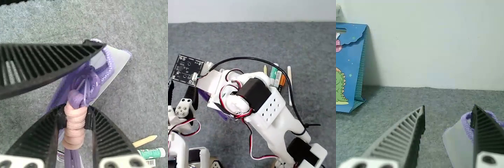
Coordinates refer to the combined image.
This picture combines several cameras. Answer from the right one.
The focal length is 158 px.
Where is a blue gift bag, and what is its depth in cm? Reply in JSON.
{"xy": [343, 67], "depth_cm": 44.8}
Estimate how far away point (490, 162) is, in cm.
7.4
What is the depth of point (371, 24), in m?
0.468
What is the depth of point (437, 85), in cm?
55.7
